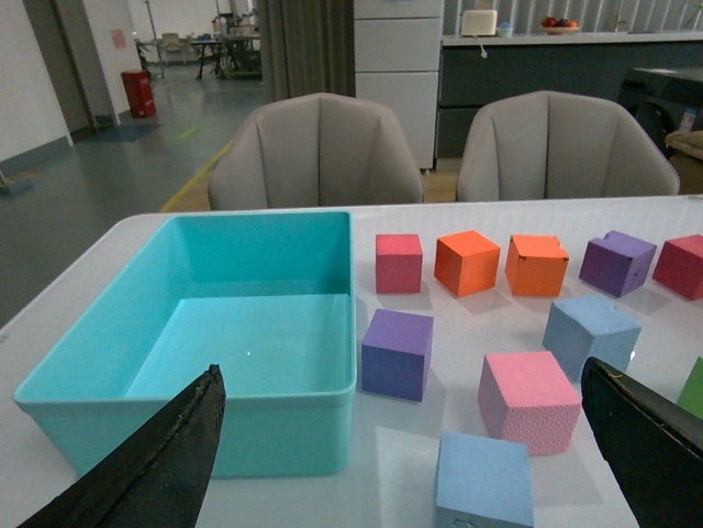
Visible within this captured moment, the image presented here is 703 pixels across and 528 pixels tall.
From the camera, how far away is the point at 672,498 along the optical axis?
76 mm

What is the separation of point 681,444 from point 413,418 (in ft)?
1.147

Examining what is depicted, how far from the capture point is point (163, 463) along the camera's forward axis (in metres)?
0.073

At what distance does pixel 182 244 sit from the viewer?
1.883 feet

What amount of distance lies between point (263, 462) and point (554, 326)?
31.6cm

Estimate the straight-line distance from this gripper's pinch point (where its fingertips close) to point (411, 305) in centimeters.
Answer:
46.8

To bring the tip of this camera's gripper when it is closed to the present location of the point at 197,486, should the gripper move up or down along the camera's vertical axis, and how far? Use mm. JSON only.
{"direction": "down", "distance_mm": 21}

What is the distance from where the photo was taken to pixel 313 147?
1.032m

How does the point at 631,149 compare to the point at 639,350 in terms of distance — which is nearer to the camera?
the point at 639,350

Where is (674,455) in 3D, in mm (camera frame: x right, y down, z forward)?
(55, 32, 74)

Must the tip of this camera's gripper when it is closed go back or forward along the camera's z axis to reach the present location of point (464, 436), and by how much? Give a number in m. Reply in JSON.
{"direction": "forward", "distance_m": 0.211}

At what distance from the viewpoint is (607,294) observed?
1.877ft

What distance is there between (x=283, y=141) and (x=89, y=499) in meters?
1.016

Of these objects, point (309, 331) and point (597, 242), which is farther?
point (597, 242)

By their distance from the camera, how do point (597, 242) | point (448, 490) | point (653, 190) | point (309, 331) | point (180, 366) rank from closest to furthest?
1. point (448, 490)
2. point (180, 366)
3. point (309, 331)
4. point (597, 242)
5. point (653, 190)

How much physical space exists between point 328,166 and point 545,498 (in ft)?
2.757

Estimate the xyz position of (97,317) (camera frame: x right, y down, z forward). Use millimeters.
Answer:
(-231, 42, 396)

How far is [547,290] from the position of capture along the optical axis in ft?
1.843

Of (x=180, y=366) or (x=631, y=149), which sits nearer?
(x=180, y=366)

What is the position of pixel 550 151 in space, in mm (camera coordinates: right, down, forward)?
(477, -285, 1041)

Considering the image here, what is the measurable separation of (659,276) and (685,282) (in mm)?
35

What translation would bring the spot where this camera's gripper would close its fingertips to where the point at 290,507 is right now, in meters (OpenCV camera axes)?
(-0.055, 0.160, 0.232)

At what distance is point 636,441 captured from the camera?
83 mm

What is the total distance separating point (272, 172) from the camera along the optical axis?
3.373 feet

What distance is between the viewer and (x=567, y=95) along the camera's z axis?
1.055 m

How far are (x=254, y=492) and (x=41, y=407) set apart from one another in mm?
165

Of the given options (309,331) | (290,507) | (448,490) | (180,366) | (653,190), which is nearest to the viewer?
(448,490)
